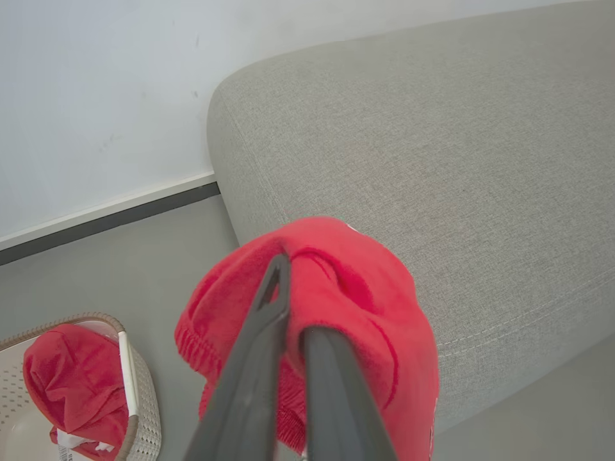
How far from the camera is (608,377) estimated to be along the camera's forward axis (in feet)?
1.41

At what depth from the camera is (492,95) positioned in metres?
0.28

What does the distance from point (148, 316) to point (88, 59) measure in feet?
1.41

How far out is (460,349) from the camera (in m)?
0.20

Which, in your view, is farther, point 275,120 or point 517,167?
point 275,120

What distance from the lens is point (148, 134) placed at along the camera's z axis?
0.60 metres

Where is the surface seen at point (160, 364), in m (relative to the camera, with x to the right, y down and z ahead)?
(-0.228, 0.209, 0.477)

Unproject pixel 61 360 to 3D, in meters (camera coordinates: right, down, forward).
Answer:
(-0.288, 0.152, 0.351)

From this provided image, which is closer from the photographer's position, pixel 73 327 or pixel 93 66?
pixel 73 327

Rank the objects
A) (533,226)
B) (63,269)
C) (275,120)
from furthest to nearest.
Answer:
(63,269) → (275,120) → (533,226)

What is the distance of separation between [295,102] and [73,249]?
58.0 centimetres

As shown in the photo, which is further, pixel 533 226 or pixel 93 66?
pixel 93 66

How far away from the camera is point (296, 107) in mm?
316

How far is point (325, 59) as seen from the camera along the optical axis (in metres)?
0.35

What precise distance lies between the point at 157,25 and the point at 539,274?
1.960 ft

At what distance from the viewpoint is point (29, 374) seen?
1.090ft

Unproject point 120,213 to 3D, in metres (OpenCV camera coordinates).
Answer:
(-0.412, -0.037, 0.675)

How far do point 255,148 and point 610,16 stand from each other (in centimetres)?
45.7

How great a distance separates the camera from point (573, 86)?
0.28 metres

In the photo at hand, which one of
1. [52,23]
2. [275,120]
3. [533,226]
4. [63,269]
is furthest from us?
[63,269]

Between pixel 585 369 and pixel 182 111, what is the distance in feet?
2.59

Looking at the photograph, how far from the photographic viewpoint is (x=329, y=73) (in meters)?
0.33

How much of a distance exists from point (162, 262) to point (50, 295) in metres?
0.21
